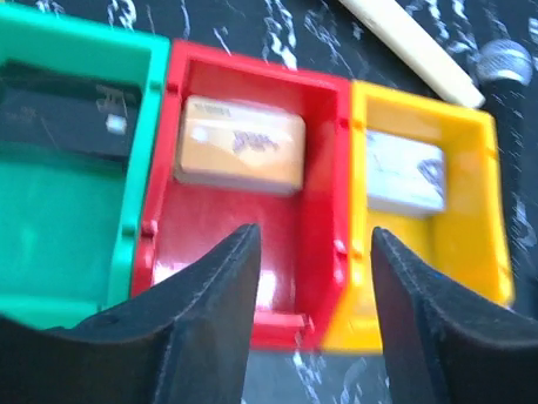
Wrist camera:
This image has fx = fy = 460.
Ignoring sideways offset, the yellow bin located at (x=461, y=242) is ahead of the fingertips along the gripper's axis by 111 mm.
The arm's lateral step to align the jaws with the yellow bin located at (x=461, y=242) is 111 mm to the right.
